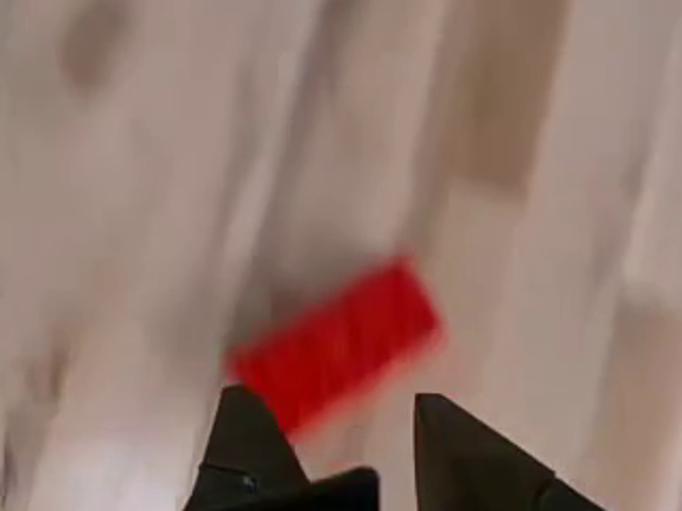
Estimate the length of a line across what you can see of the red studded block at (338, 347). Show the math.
Real size: about 3.1 cm
Opposite edges: (315, 309), (365, 391)
Apparent size = sqrt((365 - 315)^2 + (391 - 309)^2) = 96 px
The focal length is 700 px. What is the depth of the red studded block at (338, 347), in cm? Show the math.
Depth = focal length * real size / apparent size = 700 * 3.1 / 96 = 22.6 cm
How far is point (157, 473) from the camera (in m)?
0.217
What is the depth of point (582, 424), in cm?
24.9
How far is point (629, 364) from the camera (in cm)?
25.4
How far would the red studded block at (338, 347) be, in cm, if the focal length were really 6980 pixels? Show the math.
Depth = focal length * real size / apparent size = 6980 * 3.1 / 96 = 225.4 cm
